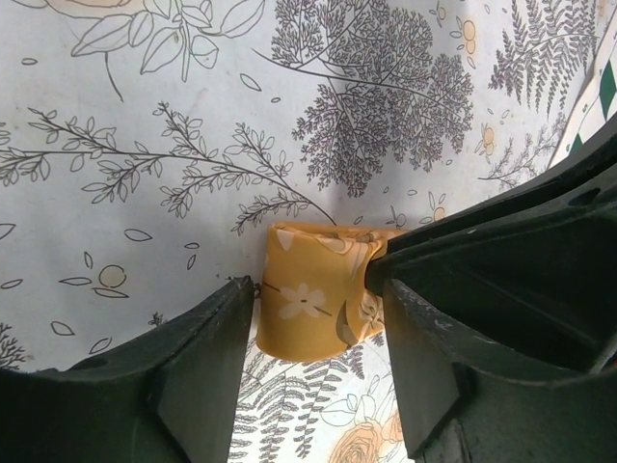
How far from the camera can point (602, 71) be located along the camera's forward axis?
325 millimetres

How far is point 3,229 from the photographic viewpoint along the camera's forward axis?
107 mm

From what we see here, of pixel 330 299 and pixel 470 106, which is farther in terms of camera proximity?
pixel 470 106

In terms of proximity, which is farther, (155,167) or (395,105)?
(395,105)

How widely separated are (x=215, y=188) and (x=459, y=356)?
0.095 m

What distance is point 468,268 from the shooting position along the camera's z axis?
139 millimetres

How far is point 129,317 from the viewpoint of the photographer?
0.426 ft

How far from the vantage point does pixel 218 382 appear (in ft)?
0.351

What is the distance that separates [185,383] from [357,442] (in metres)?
0.159

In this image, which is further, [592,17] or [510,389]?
[592,17]

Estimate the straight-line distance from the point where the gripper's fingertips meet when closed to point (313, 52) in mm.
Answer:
87

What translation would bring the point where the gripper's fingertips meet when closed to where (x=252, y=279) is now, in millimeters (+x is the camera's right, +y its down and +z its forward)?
(-23, -3, 5)

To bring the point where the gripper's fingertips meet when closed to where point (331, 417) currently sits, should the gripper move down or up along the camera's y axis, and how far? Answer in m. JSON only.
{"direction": "down", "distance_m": 0.068}

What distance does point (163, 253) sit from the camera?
0.436 feet

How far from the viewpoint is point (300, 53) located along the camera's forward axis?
0.152 meters

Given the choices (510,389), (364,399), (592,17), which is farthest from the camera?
(592,17)

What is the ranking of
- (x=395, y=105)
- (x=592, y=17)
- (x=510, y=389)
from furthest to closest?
(x=592, y=17)
(x=395, y=105)
(x=510, y=389)

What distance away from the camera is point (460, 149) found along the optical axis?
22.4cm

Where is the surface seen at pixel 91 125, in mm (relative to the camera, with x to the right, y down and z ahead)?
(-60, -29, 115)

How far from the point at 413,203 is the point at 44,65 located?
0.519ft

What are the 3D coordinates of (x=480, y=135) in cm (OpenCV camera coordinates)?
(9.8, -5.5, 23.4)

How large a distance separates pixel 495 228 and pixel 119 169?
0.382 feet

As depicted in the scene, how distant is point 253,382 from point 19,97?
0.398ft

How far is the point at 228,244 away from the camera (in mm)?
147

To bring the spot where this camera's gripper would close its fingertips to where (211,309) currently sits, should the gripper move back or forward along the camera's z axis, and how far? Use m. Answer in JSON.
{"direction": "back", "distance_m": 0.038}

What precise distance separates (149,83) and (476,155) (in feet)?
0.597

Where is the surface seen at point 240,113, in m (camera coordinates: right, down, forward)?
(-0.023, -0.040, 0.141)
